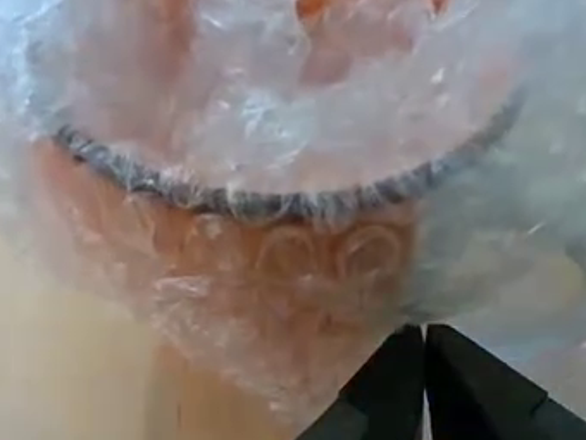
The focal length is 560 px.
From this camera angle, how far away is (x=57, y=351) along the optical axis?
0.601ft

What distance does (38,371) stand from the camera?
0.590ft

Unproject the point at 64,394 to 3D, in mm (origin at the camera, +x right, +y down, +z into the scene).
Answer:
(-67, 52, 175)

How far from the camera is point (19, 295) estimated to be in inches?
7.72

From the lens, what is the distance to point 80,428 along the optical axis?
16.8 centimetres

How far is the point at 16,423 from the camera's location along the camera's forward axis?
17.0cm

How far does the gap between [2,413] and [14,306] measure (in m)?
0.036

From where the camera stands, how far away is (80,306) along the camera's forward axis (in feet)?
0.631

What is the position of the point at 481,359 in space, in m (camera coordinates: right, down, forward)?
(0.029, 0.022, 0.082)

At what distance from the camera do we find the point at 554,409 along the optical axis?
0.213 ft

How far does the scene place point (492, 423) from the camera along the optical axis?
0.206 ft

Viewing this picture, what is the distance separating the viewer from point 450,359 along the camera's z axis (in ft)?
0.272

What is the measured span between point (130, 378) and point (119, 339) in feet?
0.046

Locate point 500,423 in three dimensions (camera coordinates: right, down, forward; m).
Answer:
(0.025, 0.024, 0.062)
